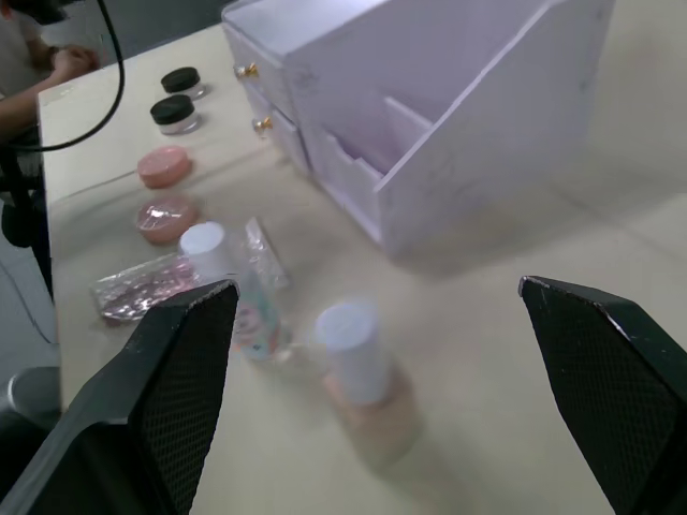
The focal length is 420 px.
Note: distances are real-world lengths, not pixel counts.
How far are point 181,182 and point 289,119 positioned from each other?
5.57 inches

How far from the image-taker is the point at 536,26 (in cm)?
24.3

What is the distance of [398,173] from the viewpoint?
26.3 cm

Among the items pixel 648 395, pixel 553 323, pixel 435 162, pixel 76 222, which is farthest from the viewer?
pixel 76 222

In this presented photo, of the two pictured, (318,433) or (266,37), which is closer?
(318,433)

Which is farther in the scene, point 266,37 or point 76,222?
point 76,222

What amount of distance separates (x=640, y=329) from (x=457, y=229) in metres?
0.237

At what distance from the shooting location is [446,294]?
264 mm

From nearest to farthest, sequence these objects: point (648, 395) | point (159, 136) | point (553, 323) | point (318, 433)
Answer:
1. point (648, 395)
2. point (553, 323)
3. point (318, 433)
4. point (159, 136)

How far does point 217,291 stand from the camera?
88 mm

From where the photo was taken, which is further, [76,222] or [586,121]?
[76,222]

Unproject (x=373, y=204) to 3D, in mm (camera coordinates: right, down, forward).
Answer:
(21, -36, 297)

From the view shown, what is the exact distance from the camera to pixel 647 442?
0.061 metres

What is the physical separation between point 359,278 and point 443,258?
0.059m

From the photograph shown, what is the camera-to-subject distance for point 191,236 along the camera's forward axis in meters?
0.209

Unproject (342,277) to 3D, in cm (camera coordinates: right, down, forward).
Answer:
(0.0, 1.5, 29.3)

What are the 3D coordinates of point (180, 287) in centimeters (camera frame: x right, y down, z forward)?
(-12.3, 2.3, 32.0)

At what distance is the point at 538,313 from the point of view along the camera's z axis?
96mm

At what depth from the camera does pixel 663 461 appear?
59mm

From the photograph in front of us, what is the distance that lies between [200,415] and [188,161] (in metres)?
0.419

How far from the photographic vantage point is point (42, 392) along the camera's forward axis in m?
0.414

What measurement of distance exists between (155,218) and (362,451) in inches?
11.08

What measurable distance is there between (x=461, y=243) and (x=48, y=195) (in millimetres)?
455
